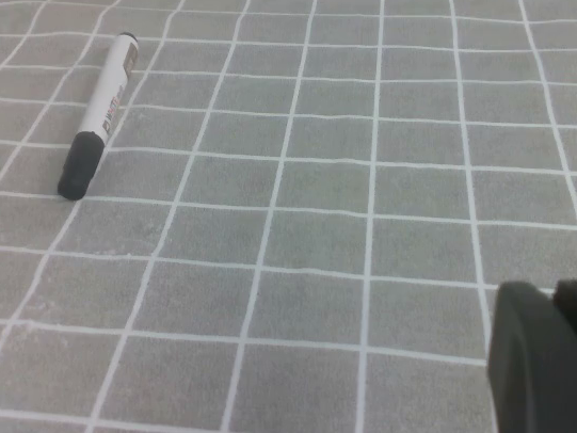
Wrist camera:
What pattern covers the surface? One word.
Grid
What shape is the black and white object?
It is a long, thin cylinder.
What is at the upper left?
It is a marker pen.
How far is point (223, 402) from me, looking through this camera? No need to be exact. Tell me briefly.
Maybe 24 cm.
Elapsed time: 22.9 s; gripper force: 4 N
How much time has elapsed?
22.9 s
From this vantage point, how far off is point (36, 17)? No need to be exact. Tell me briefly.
Estimated at 46 cm.
